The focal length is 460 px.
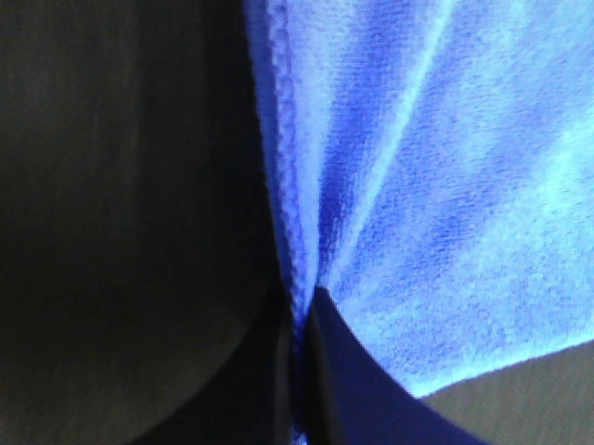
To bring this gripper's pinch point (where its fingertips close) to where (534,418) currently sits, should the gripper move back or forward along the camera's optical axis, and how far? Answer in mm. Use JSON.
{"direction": "forward", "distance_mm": 42}

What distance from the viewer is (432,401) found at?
0.142 metres

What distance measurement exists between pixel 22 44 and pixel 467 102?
96mm

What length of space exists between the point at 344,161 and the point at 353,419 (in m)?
0.057

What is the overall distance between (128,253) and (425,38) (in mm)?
80

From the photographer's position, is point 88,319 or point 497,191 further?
point 497,191

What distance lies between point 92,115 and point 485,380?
0.137 meters

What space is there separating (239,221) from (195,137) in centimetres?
2.1

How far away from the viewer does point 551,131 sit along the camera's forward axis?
12.2 centimetres

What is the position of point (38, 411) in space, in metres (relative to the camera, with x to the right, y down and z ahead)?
(-0.058, 0.047, 0.104)

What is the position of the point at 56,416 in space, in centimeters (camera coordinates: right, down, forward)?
(-5.5, 4.9, 10.6)

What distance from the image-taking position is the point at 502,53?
0.111m

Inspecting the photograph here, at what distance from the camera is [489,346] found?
13.6cm

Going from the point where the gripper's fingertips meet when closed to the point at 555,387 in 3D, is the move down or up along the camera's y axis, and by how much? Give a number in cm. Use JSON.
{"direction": "down", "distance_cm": 3.3}

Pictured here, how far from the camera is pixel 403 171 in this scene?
11.3cm

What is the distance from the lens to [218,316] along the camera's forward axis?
110 millimetres

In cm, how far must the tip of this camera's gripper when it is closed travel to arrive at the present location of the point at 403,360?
3.3

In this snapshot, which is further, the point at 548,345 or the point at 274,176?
the point at 548,345

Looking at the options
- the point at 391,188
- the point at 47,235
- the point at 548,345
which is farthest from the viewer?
the point at 548,345

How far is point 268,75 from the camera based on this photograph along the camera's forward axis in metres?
0.094

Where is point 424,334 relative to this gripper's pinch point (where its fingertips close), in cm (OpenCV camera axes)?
(3.6, 0.5, 0.8)

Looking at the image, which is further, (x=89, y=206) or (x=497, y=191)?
(x=497, y=191)

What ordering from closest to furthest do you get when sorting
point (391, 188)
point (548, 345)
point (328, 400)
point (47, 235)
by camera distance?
1. point (328, 400)
2. point (47, 235)
3. point (391, 188)
4. point (548, 345)

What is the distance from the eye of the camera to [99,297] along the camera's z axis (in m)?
0.100

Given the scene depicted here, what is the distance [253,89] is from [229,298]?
0.049 meters

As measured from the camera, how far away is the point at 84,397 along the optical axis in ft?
0.350

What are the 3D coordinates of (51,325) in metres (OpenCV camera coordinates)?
(-0.052, 0.026, 0.098)
